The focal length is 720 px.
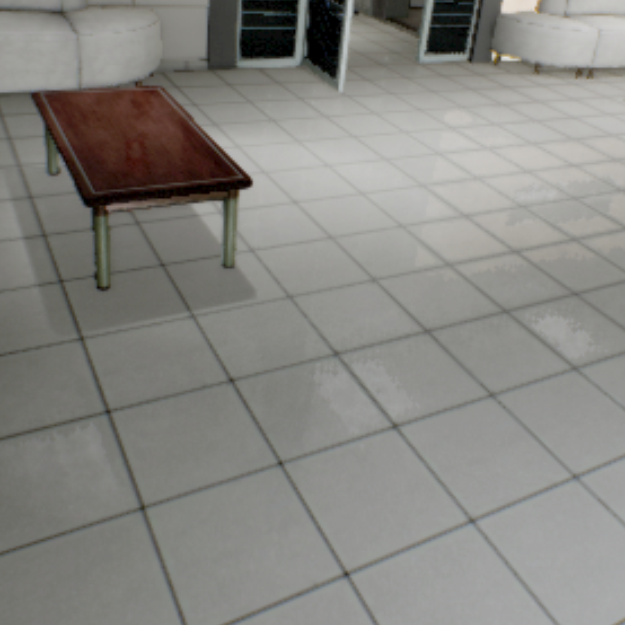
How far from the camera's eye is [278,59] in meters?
7.27

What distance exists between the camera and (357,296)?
3.74 m

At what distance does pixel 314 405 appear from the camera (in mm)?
3035

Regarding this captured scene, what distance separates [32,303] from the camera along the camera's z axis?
11.4ft

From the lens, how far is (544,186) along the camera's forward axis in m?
5.22

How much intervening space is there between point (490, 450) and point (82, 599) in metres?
1.52

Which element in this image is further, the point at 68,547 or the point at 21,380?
the point at 21,380

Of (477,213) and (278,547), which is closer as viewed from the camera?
(278,547)

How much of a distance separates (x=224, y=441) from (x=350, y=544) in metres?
0.63

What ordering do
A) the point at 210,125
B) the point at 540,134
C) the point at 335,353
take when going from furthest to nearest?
the point at 540,134 → the point at 210,125 → the point at 335,353

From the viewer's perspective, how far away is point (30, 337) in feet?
10.7

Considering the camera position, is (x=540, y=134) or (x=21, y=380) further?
(x=540, y=134)

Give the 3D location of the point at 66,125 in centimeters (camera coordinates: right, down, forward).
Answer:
(-135, -105, 396)

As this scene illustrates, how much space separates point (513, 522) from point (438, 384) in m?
0.74

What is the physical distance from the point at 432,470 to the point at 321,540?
0.53 metres

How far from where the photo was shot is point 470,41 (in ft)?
26.9

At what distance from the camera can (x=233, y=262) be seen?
386cm

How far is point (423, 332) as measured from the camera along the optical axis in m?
3.52

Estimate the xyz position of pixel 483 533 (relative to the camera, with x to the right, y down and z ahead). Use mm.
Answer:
(591, 732, 2564)

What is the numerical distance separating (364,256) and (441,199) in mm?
1052

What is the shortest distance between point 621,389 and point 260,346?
1.64m

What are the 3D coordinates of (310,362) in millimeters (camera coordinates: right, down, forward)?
(-3, 197, 3263)

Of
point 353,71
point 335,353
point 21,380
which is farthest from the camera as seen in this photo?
point 353,71
